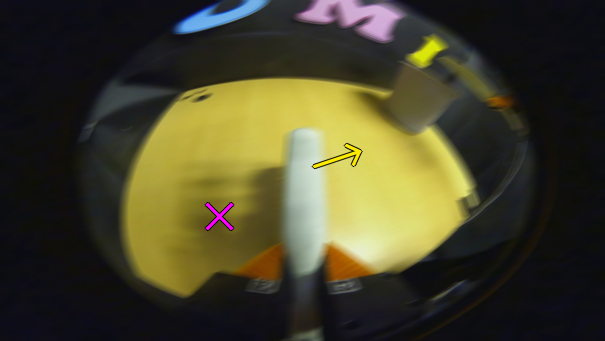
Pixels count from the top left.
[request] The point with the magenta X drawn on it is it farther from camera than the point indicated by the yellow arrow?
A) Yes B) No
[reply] B)
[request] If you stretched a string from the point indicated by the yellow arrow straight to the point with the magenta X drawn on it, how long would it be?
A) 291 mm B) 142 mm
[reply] A)
